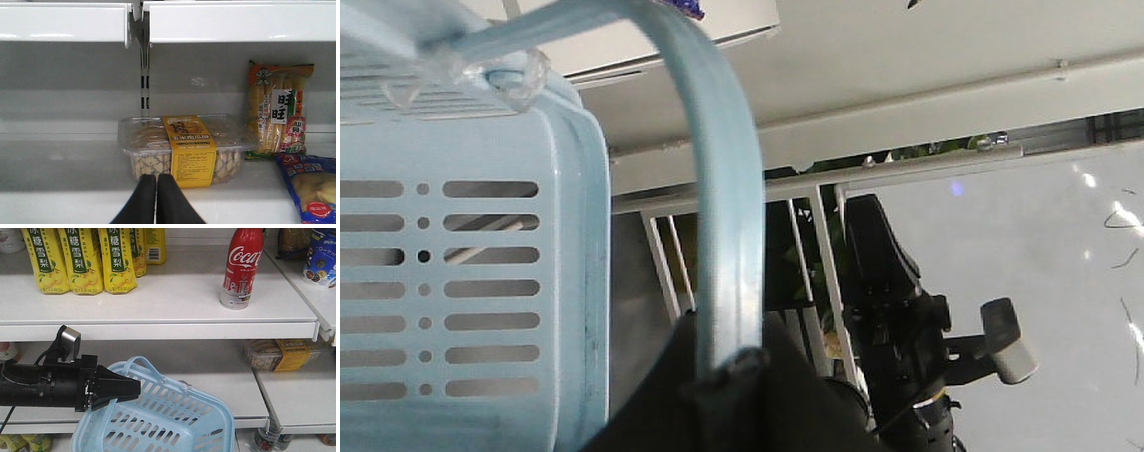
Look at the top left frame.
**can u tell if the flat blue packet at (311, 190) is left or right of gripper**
Hmm, right.

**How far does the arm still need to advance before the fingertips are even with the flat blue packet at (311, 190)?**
Something like 259 millimeters.

